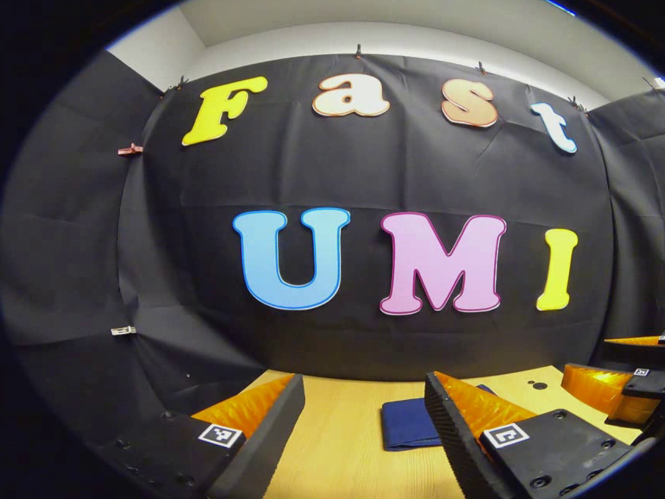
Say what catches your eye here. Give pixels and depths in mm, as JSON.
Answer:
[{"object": "jeans", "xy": [407, 425], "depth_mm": 449}]

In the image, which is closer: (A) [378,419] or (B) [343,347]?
(A) [378,419]

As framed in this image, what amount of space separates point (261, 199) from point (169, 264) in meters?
0.494

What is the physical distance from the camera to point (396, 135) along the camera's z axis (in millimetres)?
614

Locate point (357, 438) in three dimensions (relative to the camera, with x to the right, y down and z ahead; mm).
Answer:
(42, 518, 439)

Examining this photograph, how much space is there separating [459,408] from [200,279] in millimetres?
888

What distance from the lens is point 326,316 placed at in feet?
2.289

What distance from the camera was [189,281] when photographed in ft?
2.659

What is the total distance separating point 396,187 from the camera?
0.622 meters

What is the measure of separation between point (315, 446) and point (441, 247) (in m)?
0.651

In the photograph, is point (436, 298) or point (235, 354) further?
point (235, 354)

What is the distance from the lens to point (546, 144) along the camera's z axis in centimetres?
50.1

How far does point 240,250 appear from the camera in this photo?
2.396 ft

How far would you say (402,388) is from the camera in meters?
0.686

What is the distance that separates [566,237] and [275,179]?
905 millimetres

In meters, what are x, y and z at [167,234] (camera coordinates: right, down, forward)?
(-0.635, -0.073, 0.805)

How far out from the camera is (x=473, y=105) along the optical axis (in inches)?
21.99

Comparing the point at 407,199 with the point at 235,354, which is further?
the point at 235,354
